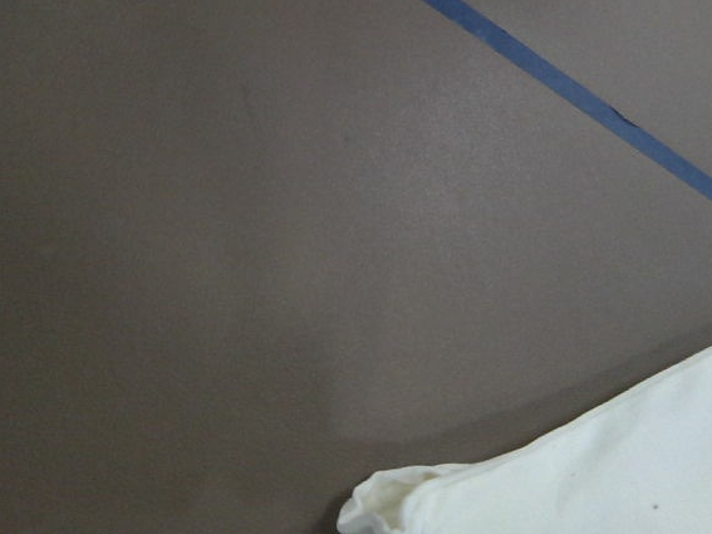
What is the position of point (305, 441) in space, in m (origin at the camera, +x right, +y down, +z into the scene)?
(-0.016, 0.057, 0.189)

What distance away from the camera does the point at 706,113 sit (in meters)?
0.33

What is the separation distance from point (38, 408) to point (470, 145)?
18.9cm

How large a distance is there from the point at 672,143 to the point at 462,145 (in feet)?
0.44

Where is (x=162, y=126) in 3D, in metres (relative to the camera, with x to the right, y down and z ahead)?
(-0.067, -0.048, 0.202)

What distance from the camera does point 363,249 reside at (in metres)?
0.21

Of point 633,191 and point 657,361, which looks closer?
point 657,361

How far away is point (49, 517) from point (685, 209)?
302mm

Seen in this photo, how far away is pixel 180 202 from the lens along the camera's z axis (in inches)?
7.74

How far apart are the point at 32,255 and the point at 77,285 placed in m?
0.02

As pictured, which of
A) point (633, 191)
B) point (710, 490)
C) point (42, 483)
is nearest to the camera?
point (42, 483)

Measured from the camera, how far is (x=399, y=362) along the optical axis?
0.685 ft

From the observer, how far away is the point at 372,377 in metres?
0.20

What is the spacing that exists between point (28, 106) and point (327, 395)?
0.14 metres

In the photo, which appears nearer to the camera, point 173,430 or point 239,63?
point 173,430

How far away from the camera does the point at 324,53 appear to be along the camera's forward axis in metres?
0.24

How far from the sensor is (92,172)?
0.19m

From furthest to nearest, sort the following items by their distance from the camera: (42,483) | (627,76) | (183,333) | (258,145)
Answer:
(627,76) > (258,145) > (183,333) > (42,483)

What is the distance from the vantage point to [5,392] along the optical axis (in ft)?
0.54

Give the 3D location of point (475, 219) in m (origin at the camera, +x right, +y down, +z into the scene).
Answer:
(0.049, -0.020, 0.241)

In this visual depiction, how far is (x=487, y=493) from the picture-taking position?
195mm

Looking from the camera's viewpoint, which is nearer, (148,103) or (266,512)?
(266,512)

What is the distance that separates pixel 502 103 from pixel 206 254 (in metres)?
0.15
